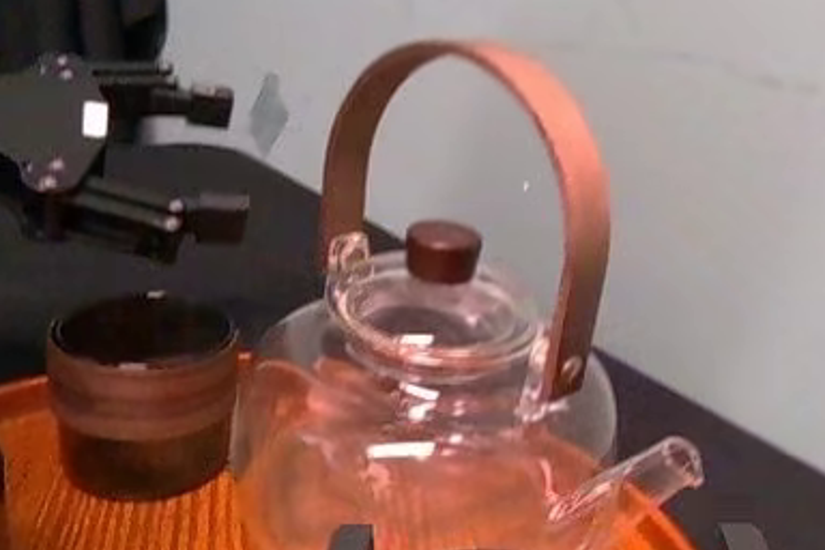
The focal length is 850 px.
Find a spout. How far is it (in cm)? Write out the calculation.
Pixel: (589, 518)
Endpoints: (604, 472), (639, 521)
Span in the image = √((639 − 604)² + (521 − 472)²) = 60 px
Actual span ≈ 1.9 cm
Depth = focal length × actual span / span in the image = 850 × 1.9 / 60 = 26.9 cm
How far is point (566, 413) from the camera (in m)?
0.281
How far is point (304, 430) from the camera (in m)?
0.282
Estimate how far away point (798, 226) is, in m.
0.427
